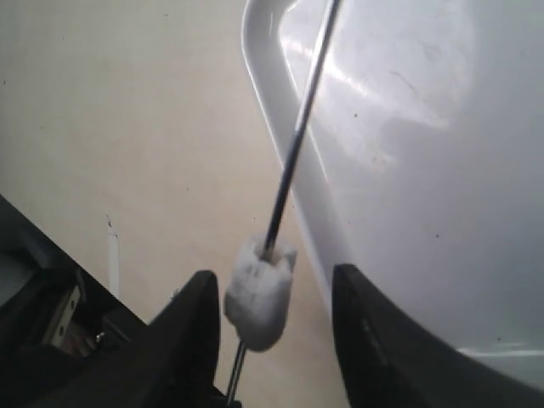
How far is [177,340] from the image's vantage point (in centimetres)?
8.0

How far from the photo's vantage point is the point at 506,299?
149 mm

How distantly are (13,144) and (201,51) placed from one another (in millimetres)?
423

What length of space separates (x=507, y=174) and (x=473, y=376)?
0.317ft

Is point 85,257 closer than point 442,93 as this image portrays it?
No

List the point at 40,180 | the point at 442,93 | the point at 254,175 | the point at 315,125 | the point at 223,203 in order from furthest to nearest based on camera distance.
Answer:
1. the point at 40,180
2. the point at 223,203
3. the point at 254,175
4. the point at 315,125
5. the point at 442,93

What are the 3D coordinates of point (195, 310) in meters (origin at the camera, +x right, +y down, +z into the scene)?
(-0.016, 0.027, 0.092)

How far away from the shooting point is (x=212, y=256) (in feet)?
0.903

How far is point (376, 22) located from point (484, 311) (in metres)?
0.118

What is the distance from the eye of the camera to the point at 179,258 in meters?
0.305

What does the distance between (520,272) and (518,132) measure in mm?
47

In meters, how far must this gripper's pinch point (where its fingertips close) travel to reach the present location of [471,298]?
0.082

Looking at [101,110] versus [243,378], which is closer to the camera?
[243,378]

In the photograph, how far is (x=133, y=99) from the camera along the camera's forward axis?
320 millimetres

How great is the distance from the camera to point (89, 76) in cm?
36.7

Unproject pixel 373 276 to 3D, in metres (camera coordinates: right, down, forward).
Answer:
(0.046, 0.040, 0.187)

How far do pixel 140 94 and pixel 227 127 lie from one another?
0.102m

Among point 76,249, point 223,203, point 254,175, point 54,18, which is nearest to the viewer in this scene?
point 254,175

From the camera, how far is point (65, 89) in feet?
1.337

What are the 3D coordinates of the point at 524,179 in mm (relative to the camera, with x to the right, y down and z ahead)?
(83, -2, 139)

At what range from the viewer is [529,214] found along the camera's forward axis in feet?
0.457

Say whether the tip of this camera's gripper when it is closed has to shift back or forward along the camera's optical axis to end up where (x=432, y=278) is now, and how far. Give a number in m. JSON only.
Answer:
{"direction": "forward", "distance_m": 0.047}

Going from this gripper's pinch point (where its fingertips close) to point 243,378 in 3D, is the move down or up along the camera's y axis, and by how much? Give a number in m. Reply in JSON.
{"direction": "down", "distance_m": 0.091}

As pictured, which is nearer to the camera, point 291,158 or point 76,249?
point 291,158

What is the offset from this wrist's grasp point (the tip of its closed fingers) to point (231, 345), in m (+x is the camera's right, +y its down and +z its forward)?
(-0.028, 0.072, 0.161)

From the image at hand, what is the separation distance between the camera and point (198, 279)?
0.109 metres
